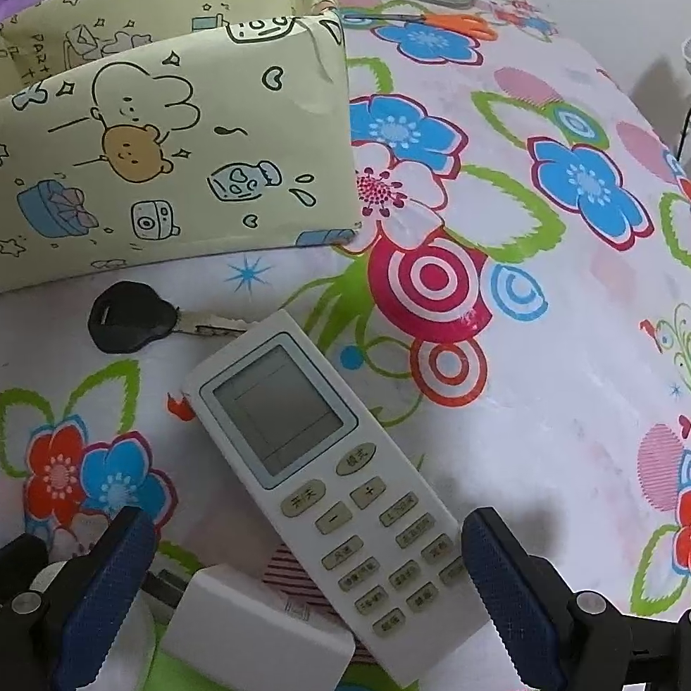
1. At which pixel can you see the long white remote, and how far away, in centimeters?
[318, 470], 12.5 centimeters
2. Is there a black-headed key in this image? Answer yes or no.
yes
3. Locate a paper-covered box with one point.
[142, 153]
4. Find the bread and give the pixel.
no bread visible
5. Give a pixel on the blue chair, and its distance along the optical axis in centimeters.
not found
6. How far from the camera would you say the tablecloth at [593, 372] is? (in centimeters) Digits only.
14.9
